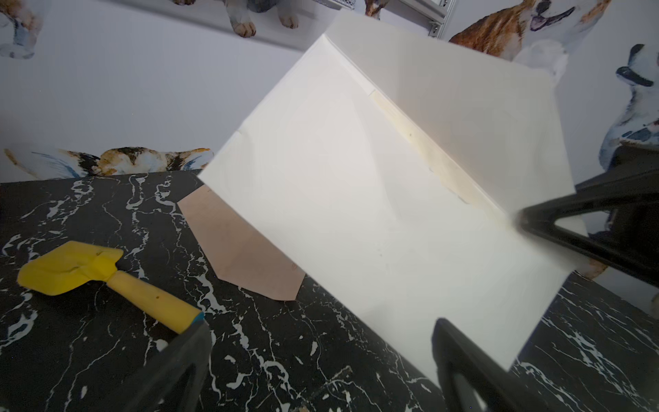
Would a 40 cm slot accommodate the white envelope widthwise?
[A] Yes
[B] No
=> [A] Yes
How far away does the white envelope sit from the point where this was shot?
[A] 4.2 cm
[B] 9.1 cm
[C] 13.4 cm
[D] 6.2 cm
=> [C] 13.4 cm
